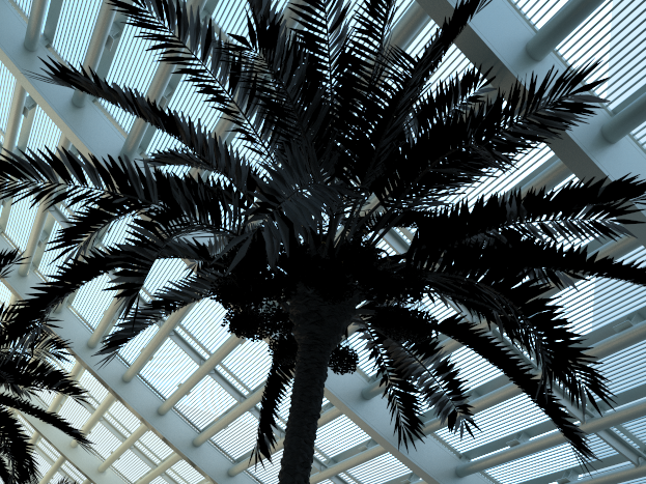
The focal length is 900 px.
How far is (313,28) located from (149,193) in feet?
5.41

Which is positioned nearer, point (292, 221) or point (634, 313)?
point (292, 221)

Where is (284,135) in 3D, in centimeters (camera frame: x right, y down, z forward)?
(-26, -70, 645)

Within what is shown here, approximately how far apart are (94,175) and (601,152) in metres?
4.31

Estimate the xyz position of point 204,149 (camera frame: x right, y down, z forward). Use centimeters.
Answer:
(-86, -64, 689)

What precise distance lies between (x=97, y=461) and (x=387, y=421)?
12.4 m

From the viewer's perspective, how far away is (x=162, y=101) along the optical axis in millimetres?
12163

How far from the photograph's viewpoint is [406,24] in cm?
886

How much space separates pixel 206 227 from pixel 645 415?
20.9 ft

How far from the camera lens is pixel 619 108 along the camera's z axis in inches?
335

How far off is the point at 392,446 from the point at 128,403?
6915 mm

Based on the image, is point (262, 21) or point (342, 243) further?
point (342, 243)

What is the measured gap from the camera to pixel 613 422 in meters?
10.7

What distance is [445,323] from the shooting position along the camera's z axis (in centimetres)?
734

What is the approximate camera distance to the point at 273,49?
572cm

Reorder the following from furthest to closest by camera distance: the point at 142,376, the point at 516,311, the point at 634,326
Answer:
the point at 142,376 > the point at 634,326 > the point at 516,311

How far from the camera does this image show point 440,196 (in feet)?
22.6

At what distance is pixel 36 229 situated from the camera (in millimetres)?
16441

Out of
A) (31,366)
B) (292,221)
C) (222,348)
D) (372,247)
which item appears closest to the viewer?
(292,221)

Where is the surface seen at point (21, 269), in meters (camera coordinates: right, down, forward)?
(-5.89, 0.55, 17.97)

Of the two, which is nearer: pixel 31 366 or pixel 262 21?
pixel 262 21

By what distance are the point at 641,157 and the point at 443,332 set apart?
98.0 inches

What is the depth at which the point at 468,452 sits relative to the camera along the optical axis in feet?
44.5
